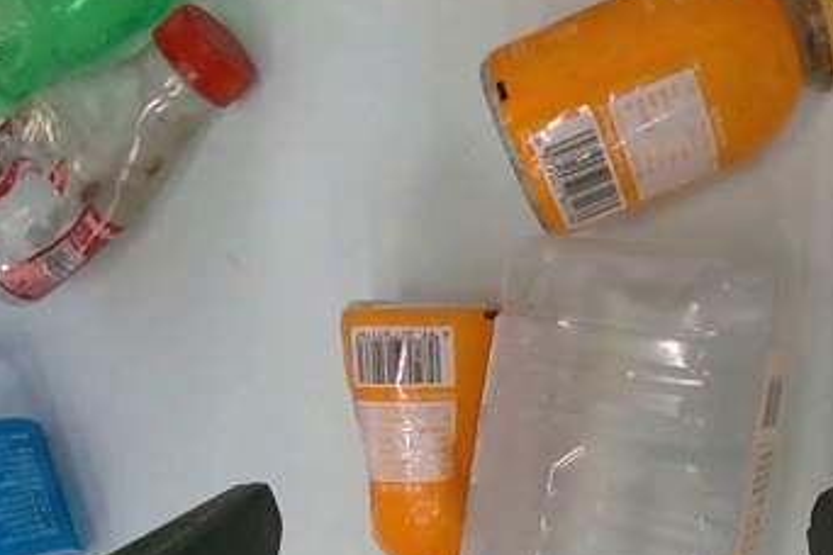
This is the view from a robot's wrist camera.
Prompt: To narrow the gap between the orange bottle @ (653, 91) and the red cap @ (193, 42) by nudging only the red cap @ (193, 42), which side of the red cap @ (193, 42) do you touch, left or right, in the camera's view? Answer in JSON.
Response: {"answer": "left"}

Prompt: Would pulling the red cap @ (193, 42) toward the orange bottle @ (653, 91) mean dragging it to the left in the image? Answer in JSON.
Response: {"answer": "no"}

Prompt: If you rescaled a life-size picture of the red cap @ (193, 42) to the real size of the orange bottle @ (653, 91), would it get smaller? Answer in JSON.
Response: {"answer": "no"}

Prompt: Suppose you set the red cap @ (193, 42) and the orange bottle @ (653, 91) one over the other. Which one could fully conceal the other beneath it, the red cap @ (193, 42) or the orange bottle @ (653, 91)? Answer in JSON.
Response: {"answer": "the orange bottle"}

